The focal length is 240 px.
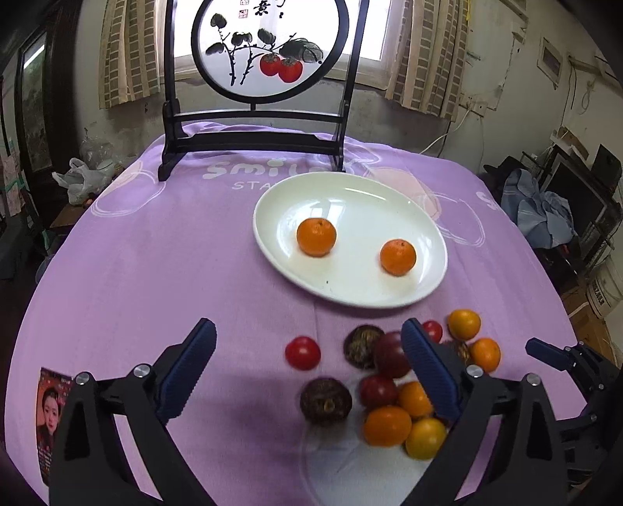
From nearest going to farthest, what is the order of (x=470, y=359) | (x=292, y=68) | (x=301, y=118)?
(x=470, y=359) < (x=292, y=68) < (x=301, y=118)

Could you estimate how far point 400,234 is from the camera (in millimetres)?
337

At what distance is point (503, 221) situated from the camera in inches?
16.34

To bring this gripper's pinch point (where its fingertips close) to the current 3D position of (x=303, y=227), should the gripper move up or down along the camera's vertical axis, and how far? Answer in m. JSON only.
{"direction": "up", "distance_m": 0.067}

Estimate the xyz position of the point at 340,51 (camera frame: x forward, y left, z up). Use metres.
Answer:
(0.268, -0.051, 0.318)

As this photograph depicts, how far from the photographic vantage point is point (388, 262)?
268mm

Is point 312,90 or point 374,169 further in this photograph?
point 312,90

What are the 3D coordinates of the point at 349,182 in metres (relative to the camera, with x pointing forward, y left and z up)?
(0.383, -0.070, 0.123)

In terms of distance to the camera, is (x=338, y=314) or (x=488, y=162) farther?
(x=488, y=162)

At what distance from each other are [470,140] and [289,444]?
1.428m

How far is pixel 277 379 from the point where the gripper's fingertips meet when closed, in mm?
98

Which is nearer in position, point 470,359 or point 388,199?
point 470,359

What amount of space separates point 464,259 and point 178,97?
4.034ft

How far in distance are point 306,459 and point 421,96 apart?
3.415 ft

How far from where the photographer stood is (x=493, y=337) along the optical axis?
0.231 m

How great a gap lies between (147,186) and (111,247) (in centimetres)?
16.3

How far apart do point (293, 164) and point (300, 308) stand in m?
0.312

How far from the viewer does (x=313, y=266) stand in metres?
0.275

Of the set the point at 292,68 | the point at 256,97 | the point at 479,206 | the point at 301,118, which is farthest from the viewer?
the point at 479,206

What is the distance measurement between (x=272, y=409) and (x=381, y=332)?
121 mm

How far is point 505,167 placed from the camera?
84.8 cm

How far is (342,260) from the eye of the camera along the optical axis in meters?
0.287

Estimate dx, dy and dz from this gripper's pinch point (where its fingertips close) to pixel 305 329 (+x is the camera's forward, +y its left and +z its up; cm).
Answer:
(9.7, 0.2, -3.6)

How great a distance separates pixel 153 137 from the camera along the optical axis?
0.913 m

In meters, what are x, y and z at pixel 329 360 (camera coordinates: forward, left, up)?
(0.208, -0.020, -0.097)

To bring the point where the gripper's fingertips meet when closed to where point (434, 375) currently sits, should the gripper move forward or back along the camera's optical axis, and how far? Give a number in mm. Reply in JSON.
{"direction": "back", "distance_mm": 55}

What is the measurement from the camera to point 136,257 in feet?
0.827
